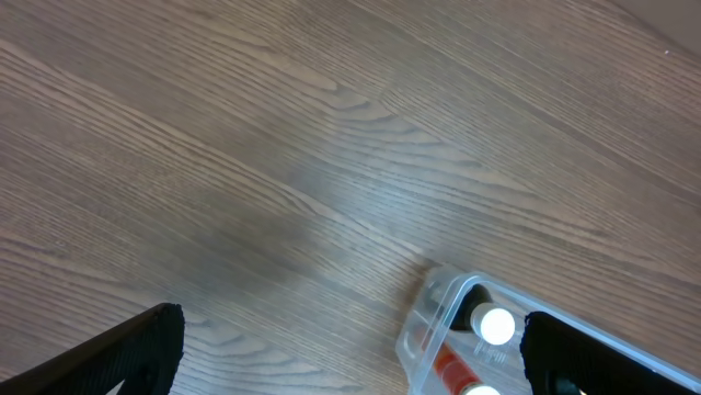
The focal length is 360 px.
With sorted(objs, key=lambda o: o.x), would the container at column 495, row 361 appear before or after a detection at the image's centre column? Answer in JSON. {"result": "after"}
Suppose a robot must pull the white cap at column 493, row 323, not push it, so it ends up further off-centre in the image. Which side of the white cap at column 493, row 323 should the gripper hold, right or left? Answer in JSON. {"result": "right"}
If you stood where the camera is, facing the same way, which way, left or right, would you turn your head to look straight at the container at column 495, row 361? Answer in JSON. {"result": "right"}
